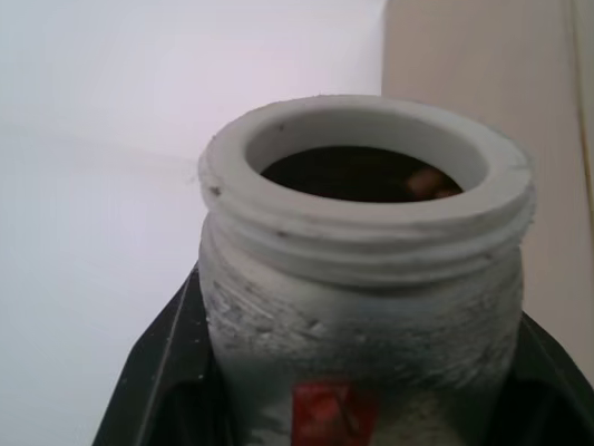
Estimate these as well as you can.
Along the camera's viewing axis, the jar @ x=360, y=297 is 5 centimetres out.
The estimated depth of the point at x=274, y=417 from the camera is 6 centimetres.
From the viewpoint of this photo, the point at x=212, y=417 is 6 centimetres away.
